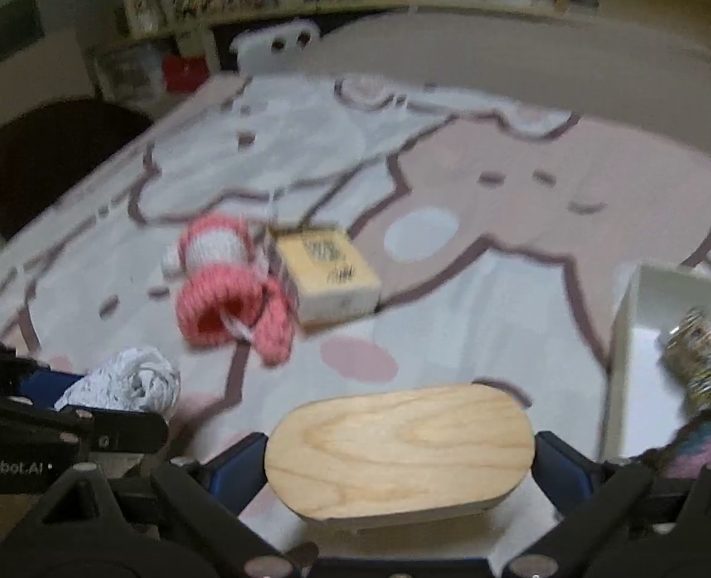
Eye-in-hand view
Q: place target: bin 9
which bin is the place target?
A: The place target is bin 9.
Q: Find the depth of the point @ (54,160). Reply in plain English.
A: The camera is 0.874 metres from the point @ (54,160).
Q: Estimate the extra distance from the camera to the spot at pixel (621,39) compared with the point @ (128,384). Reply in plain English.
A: Roughly 0.508 metres farther from the camera.
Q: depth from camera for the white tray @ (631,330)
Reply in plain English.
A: Approximately 0.193 metres.
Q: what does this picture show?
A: A robot gripper holding a rounded wooden-topped object above a cartoon-patterned cloth with a few small items on it.
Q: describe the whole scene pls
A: A gripper is holding an oval object with a light wood top over a surface covered in a cartoon-print cloth. Behind it are a pink and white crocheted item and a small yellow and white box, with a white tray at the right edge. Another dark gripper holding something white and knitted-looking comes in from the left.
